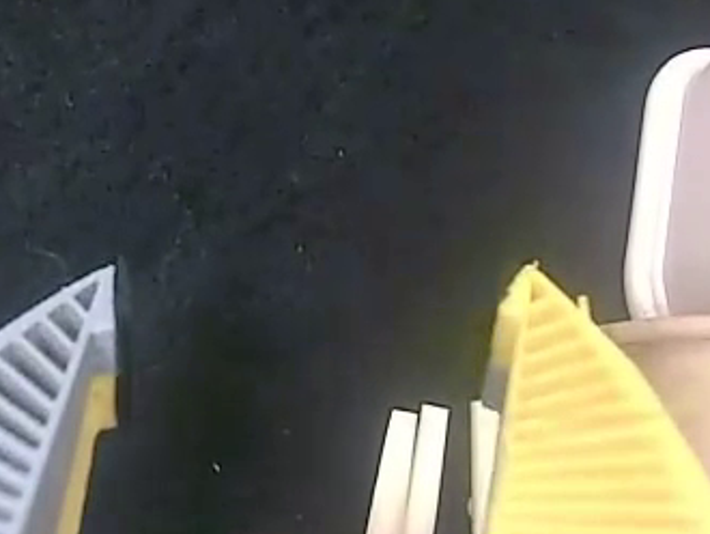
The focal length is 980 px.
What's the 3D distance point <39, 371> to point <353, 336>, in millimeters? 92mm
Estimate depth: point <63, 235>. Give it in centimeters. 16cm
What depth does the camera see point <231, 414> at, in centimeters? 17cm
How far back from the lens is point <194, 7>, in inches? 7in
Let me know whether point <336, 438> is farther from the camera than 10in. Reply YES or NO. NO
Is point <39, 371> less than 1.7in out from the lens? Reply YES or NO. NO
